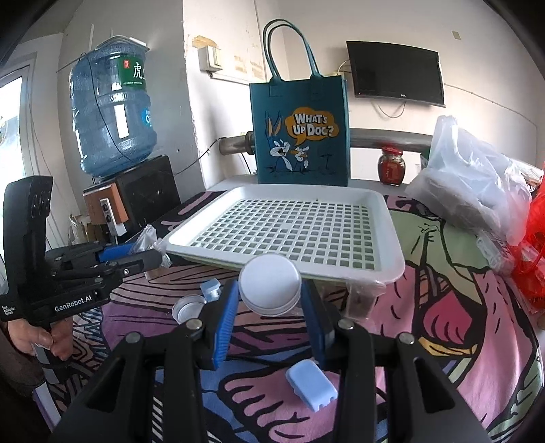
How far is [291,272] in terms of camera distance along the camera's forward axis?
123mm

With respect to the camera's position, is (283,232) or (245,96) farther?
(245,96)

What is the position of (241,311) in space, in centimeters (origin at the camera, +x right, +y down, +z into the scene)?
(-3.0, 8.4, 20.5)

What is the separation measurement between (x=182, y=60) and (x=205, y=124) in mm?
241

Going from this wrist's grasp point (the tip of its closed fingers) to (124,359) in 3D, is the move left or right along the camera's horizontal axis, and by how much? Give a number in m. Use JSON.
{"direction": "left", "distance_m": 0.052}

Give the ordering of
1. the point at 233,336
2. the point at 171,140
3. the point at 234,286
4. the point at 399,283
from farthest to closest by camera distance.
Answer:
the point at 171,140 → the point at 399,283 → the point at 233,336 → the point at 234,286

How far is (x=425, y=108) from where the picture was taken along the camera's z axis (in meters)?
1.06

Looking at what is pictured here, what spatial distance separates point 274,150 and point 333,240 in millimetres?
362

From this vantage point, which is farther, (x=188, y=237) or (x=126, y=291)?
(x=188, y=237)

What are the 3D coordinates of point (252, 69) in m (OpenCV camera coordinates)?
(-0.087, -0.784, 0.800)

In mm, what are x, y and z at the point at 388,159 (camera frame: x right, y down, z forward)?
(318, -189, 475)

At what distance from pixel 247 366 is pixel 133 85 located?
0.65 m

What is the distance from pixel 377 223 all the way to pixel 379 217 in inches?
0.40

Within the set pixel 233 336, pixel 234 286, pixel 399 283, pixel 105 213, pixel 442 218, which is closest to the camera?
pixel 234 286

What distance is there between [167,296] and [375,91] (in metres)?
1.65

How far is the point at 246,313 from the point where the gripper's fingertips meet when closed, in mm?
91

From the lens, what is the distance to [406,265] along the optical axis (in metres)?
0.23

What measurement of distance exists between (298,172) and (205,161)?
297mm

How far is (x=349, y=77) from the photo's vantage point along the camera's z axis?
3.829 ft

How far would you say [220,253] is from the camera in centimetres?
23.4

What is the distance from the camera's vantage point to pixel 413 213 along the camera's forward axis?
0.34m

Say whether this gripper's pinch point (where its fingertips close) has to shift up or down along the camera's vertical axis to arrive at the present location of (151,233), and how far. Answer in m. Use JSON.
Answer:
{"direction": "up", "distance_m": 0.033}

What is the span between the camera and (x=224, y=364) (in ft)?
0.49

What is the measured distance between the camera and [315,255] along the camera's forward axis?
0.835ft

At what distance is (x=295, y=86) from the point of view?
0.45m

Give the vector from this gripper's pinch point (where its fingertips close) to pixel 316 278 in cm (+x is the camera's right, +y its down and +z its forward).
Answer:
(4.3, 1.0, 6.3)

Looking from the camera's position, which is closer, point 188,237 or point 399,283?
point 399,283
